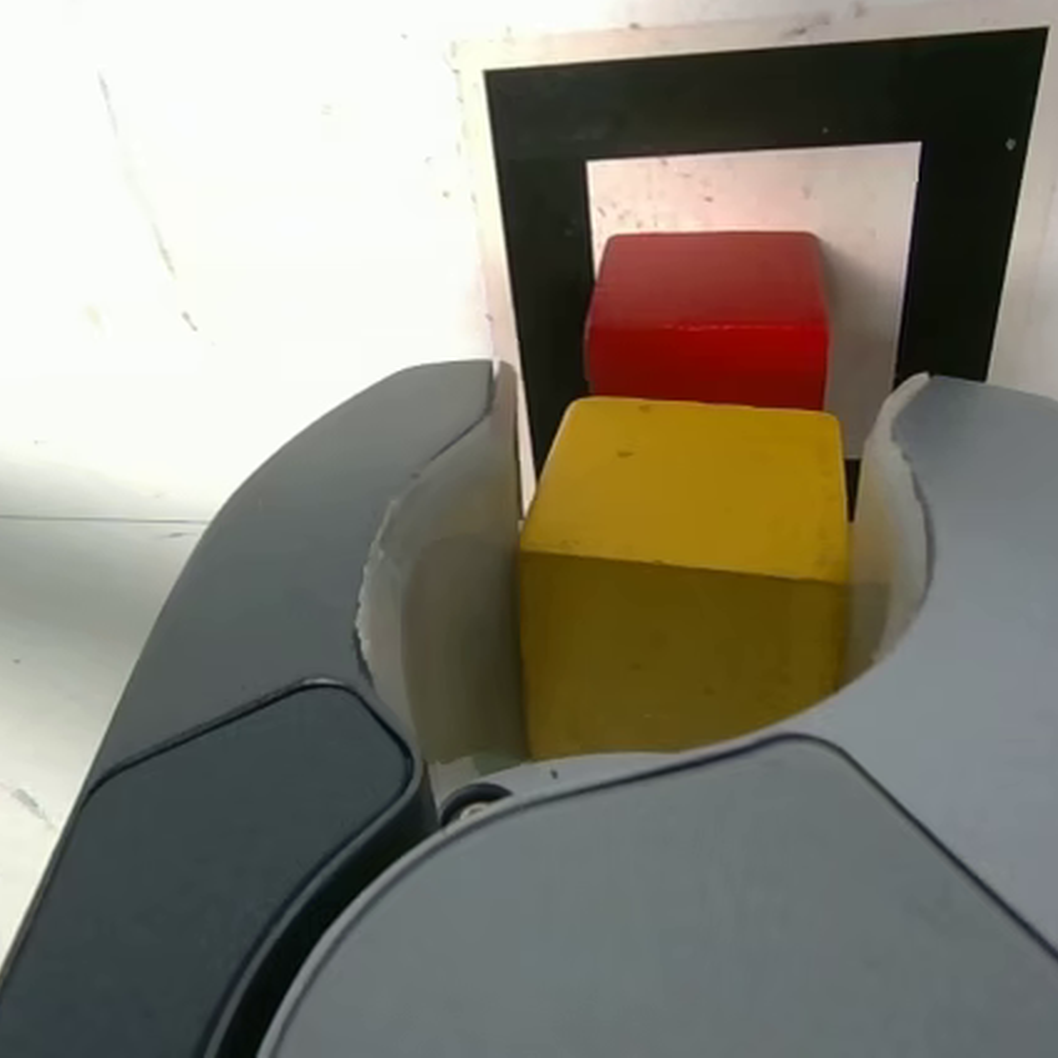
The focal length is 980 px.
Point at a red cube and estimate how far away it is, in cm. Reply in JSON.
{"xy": [705, 317], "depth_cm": 16.1}
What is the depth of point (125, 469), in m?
0.256
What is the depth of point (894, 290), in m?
0.192
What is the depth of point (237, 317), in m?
0.223
